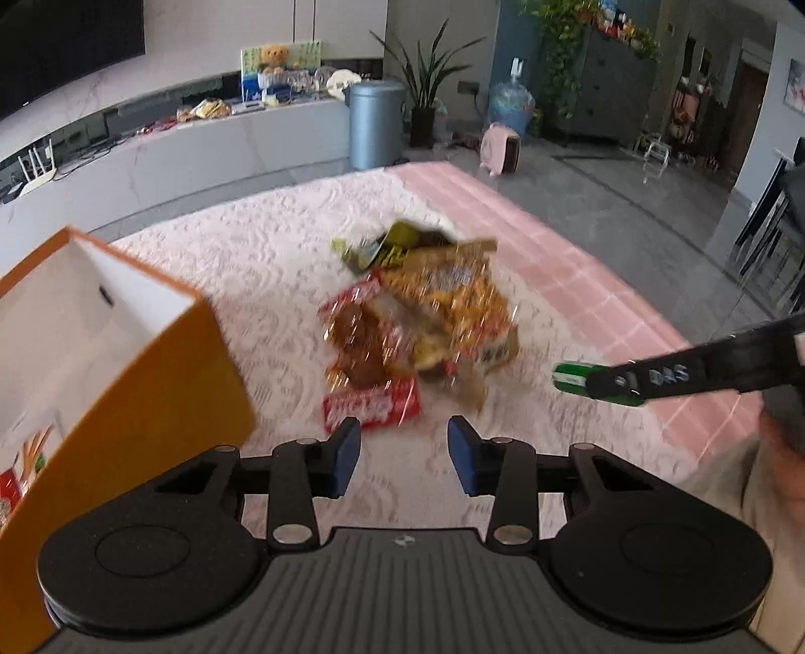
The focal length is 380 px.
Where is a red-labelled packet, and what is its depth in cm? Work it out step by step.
Position in the image: (373, 405)
Opposite edges: (322, 412), (419, 399)
Apparent size = sqrt((419 - 322)^2 + (412 - 399)^2) = 98 px
Real size ≈ 6.7 cm
Distance from the camera = focal length * real size / apparent size = 380 * 6.7 / 98 = 26.0 cm
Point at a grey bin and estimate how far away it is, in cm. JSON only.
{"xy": [375, 126], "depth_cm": 140.2}
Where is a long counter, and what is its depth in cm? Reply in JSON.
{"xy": [202, 151], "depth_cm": 126.6}
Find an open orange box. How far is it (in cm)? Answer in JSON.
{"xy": [151, 383], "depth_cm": 13.8}
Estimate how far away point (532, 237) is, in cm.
43.9
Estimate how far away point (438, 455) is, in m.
0.236
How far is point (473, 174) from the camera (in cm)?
161.0
